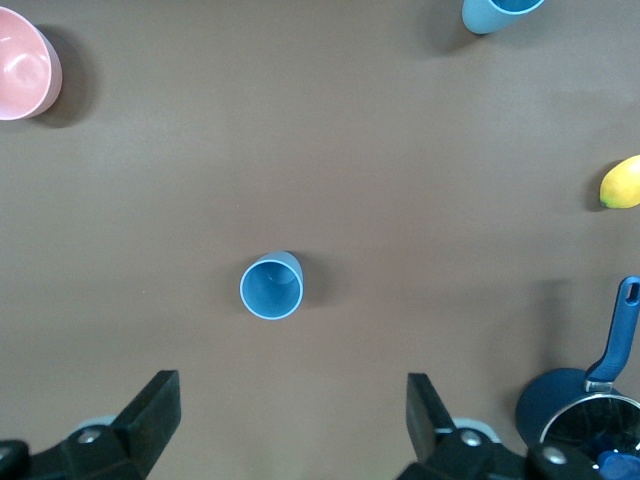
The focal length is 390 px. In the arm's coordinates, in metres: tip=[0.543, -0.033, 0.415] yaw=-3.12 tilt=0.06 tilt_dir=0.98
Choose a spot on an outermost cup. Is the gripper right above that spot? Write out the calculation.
Outermost cup: at (272, 285)
Spot straight below the gripper: (321, 235)
Offset right in the image ≈ -0.074 m
Offset up in the image ≈ -0.073 m
Image right, in the arm's axes = (cos(yaw), sin(yaw)) = (cos(-3.12), sin(-3.12)) = (-1.000, -0.022)
Image up, in the arm's axes = (-sin(yaw), cos(yaw)) = (0.022, -1.000)
Move = offset right × image right + offset up × image up = -0.074 × (-1.000, -0.022) + (-0.073) × (0.022, -1.000) = (0.072, 0.075) m
New position = tip + move = (0.543, -0.033) + (0.072, 0.075) = (0.615, 0.042) m
Length of the move = √(0.072² + 0.075²) = 0.104 m
Lined up (within 0.02 m)? 0.104 ≥ 0.02, so no
